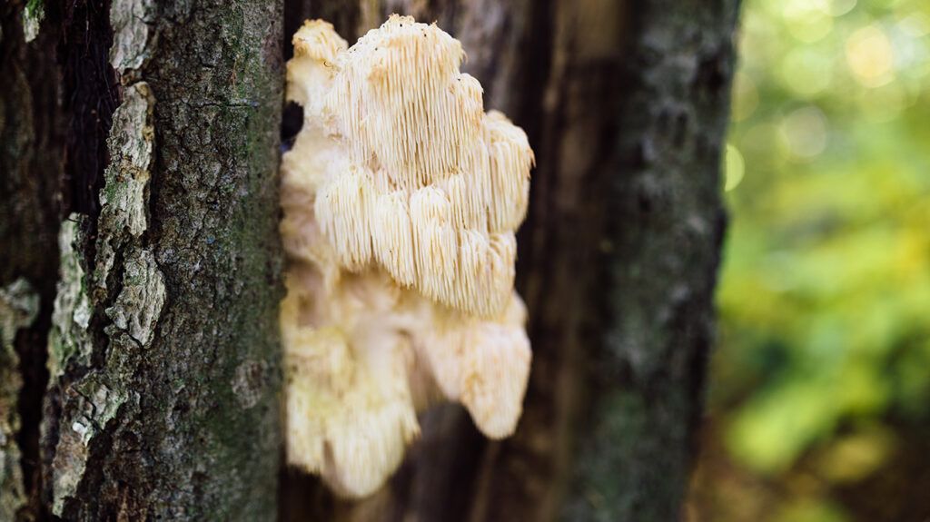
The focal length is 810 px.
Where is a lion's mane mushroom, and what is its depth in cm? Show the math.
Position in the image: (396, 249)
Edge pixels: (378, 487), (400, 18)
Size in the image = sqrt((400 - 378)**2 + (487 - 18)**2) = 470 px
Actual size ~ 24.0 cm
Depth = focal length * actual size / size in the image = 810 * 24.0 / 470 = 41.4 cm
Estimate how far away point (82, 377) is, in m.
0.403
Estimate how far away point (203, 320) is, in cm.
40.0
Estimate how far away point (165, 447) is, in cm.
40.1
